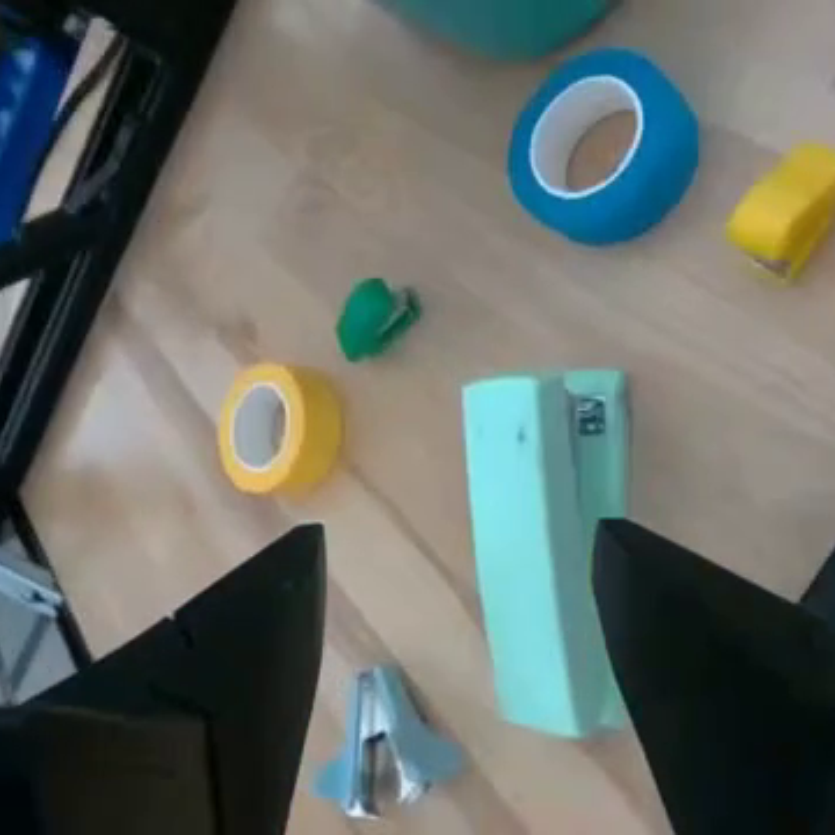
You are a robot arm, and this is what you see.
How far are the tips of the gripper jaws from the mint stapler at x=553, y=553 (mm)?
122 mm.
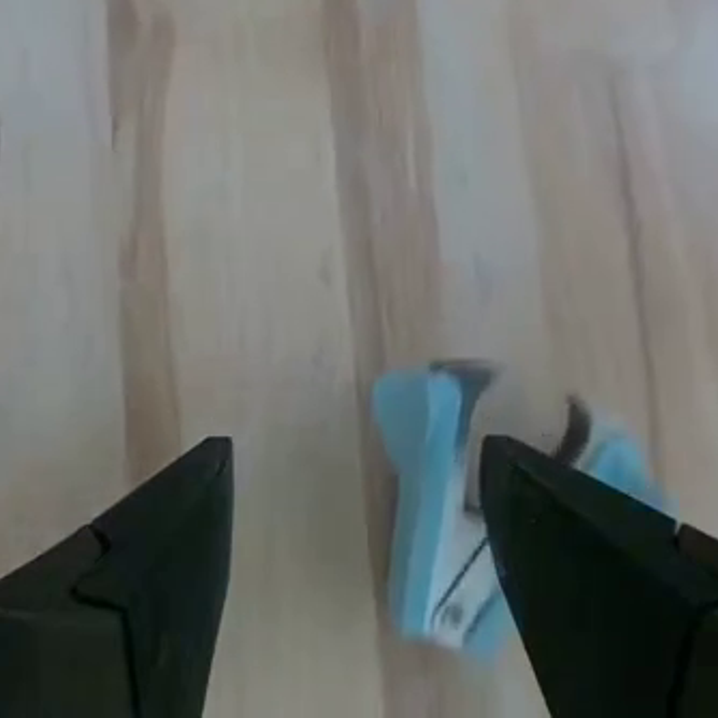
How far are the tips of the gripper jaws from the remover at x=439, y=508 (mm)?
32 mm.
